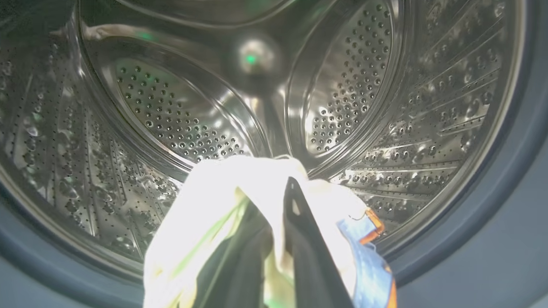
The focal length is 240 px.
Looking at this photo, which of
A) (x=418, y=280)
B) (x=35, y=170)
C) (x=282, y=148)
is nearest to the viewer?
(x=418, y=280)

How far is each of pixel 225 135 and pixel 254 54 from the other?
0.151 metres

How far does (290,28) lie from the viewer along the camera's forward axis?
14.33 inches

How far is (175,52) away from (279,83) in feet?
0.537

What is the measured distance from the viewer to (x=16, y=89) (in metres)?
0.245

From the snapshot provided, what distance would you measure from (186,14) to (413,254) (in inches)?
15.52

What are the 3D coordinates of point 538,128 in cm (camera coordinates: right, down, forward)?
(14.2, -1.4, 11.8)

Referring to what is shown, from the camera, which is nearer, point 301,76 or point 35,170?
point 35,170

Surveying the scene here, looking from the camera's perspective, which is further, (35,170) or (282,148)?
(282,148)

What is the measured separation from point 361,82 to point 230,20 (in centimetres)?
24.4

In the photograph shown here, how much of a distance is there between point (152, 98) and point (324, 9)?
30.9 cm

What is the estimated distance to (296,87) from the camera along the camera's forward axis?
15.98 inches

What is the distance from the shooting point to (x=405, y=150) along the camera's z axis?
0.377 metres

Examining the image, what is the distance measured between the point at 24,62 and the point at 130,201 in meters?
0.200

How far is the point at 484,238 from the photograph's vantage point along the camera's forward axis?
5.61 inches

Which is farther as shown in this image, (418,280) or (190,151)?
(190,151)

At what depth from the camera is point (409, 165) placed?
1.173 feet

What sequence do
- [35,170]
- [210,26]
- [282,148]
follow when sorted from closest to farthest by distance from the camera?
[35,170] < [210,26] < [282,148]

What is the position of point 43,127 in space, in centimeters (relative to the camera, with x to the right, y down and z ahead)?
(-26.2, -3.0, 27.4)

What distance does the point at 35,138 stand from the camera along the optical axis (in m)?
0.261

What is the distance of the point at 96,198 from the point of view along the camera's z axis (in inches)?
12.11

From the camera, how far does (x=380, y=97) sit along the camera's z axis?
1.458 feet

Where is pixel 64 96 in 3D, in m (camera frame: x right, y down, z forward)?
(-0.271, -0.074, 0.313)
